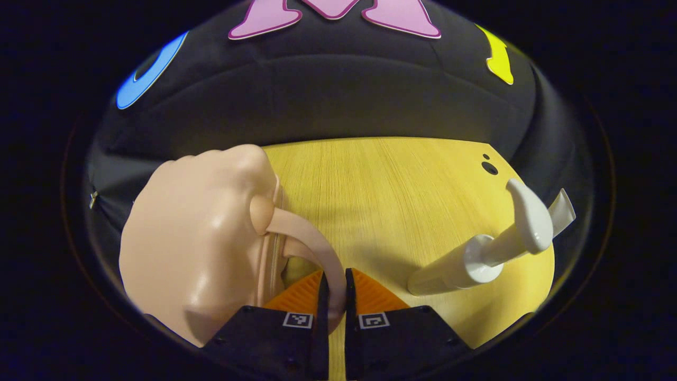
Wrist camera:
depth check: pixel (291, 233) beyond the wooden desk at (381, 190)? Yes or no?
No
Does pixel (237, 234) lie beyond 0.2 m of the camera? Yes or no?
No
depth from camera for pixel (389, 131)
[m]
Roughly 0.395 m.
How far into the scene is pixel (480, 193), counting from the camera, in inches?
Roughly 11.5 in.
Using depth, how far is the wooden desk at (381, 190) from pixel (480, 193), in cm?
The distance is about 24.1 cm.
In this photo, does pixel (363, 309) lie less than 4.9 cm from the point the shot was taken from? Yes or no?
No
